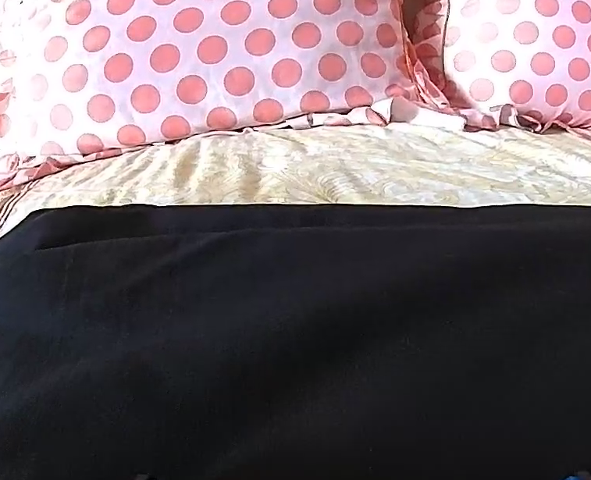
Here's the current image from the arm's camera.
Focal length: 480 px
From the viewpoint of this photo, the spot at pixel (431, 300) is 16.1 cm away.
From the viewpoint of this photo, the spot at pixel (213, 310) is 16.4 cm away.
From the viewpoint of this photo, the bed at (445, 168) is 34.4 cm away.
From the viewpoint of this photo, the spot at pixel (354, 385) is 13.3 cm away.
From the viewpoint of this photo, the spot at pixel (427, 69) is 53.2 cm away.
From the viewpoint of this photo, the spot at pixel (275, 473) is 11.0 cm away.
